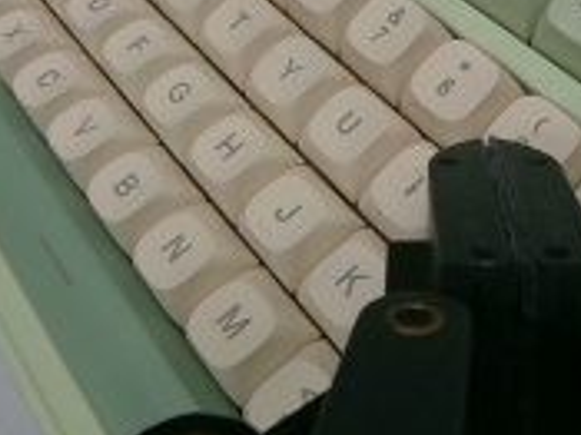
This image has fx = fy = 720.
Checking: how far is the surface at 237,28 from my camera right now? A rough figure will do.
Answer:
about 0.15 m
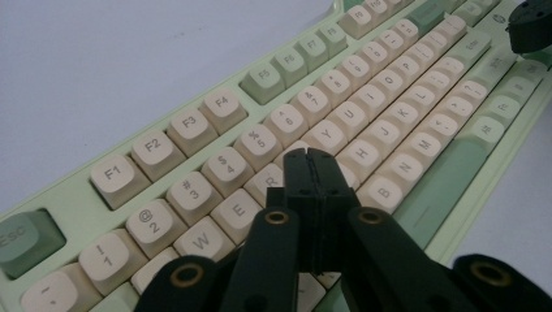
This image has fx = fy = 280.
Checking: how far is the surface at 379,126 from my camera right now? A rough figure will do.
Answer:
about 0.15 m
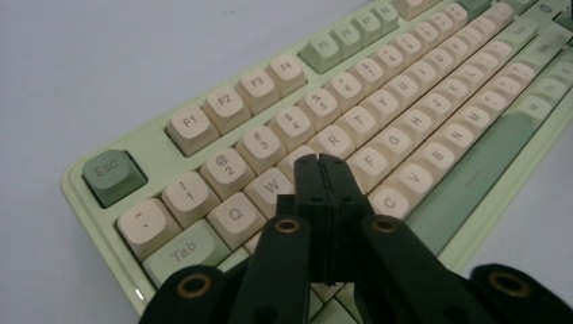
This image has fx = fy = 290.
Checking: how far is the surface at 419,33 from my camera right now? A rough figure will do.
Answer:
about 0.18 m
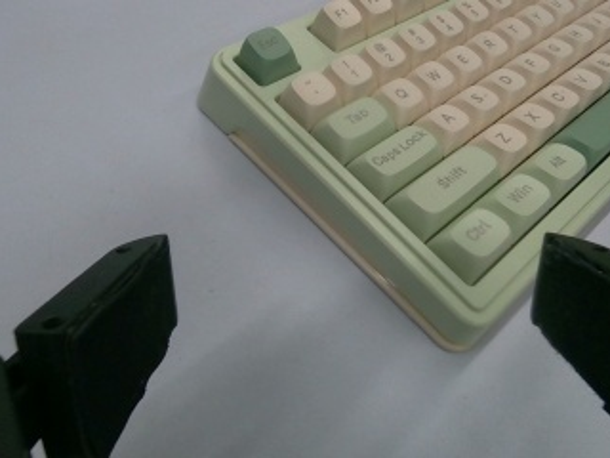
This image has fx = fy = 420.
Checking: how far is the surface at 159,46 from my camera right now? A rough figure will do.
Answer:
about 0.21 m
